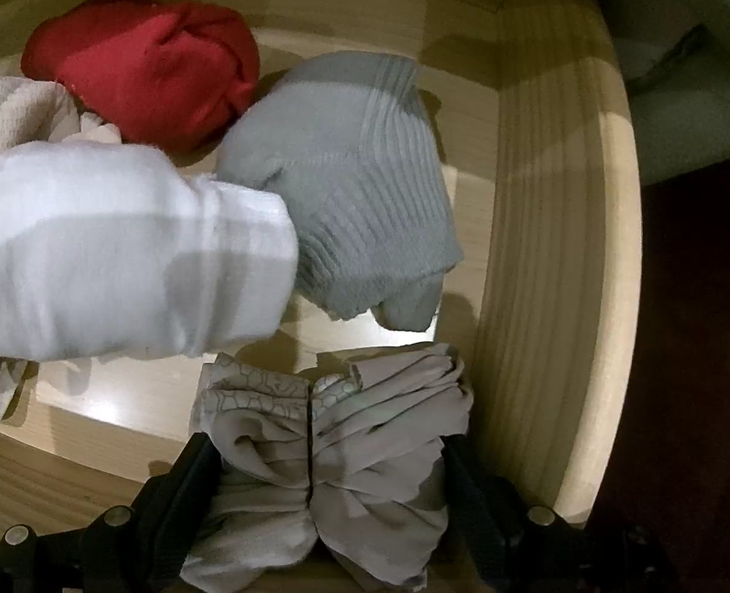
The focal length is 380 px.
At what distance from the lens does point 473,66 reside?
0.470 ft

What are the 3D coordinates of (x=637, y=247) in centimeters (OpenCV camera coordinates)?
(6.5, -1.4, 7.2)

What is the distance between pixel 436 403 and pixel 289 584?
0.07 meters

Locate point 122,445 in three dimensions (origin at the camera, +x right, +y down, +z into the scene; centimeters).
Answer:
(-10.1, 6.0, 12.3)

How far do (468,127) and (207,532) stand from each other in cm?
17.0

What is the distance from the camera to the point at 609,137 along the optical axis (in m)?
0.07

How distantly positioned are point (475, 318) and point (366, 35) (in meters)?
0.13

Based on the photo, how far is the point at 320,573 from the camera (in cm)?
9.6

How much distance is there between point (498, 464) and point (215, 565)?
0.09 metres

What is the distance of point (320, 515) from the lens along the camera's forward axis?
3.42 inches

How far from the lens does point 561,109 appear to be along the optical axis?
96 mm

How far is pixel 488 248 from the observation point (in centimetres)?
14.3

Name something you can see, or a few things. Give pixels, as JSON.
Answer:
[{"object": "white sock", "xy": [115, 271]}]

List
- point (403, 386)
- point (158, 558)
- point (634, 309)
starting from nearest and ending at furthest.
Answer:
point (158, 558) → point (634, 309) → point (403, 386)

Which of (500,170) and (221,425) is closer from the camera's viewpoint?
(221,425)

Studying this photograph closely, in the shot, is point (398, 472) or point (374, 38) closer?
point (398, 472)

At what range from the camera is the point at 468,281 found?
0.465ft

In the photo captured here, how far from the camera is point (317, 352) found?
133mm
